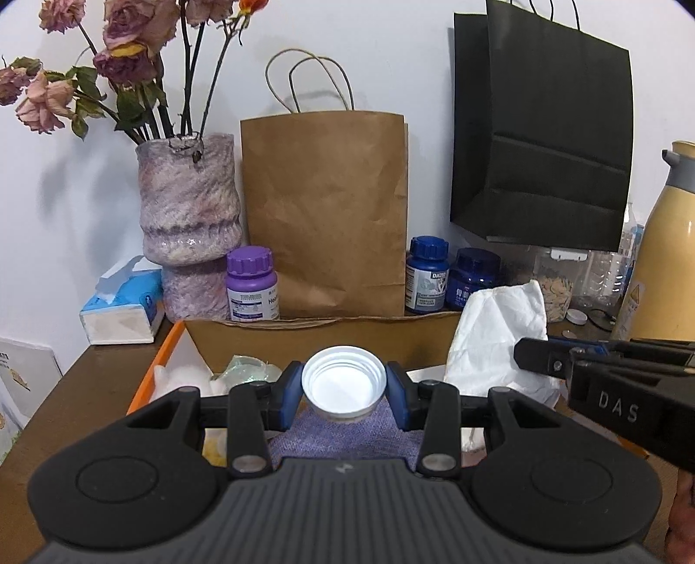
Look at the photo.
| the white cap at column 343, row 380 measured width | 3.5 centimeters |
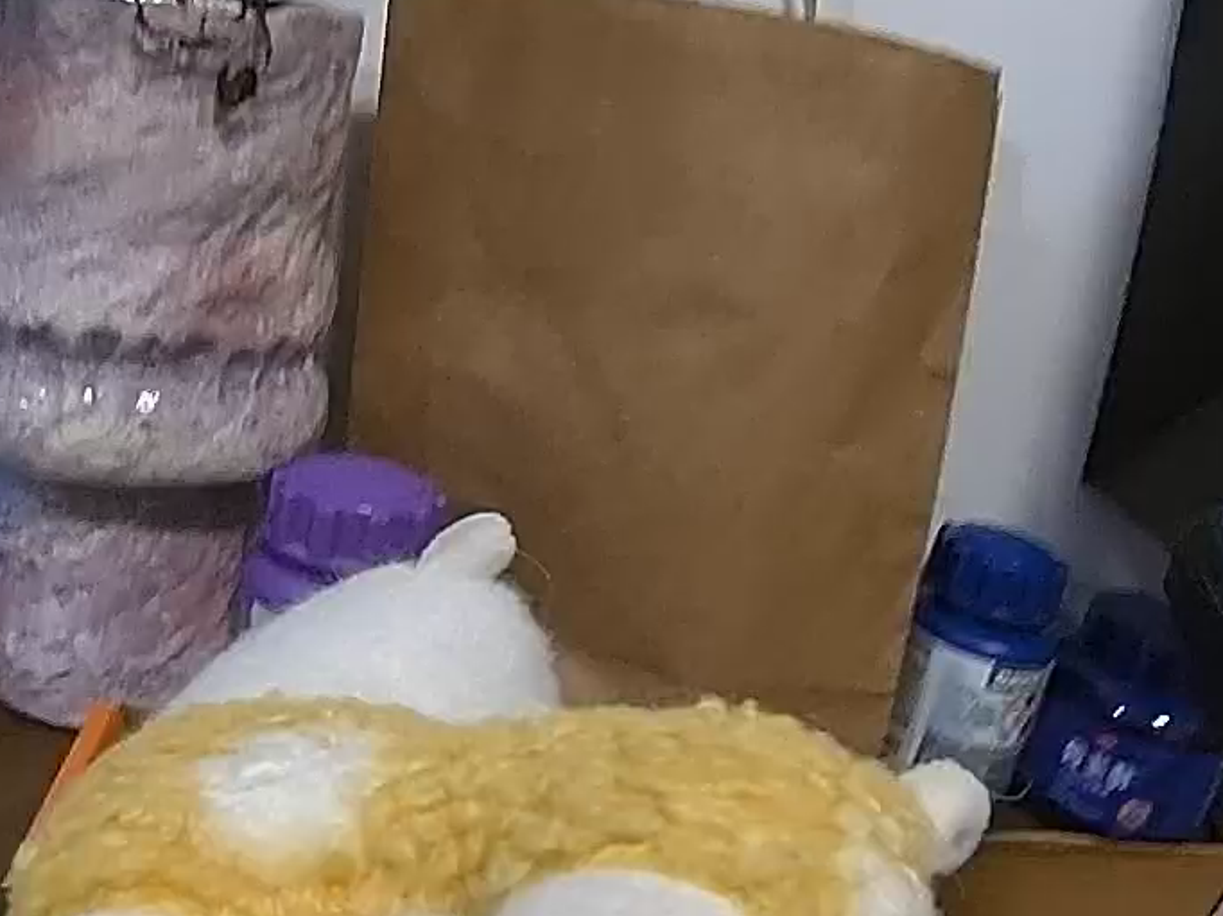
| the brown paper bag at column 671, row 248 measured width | 19.8 centimeters |
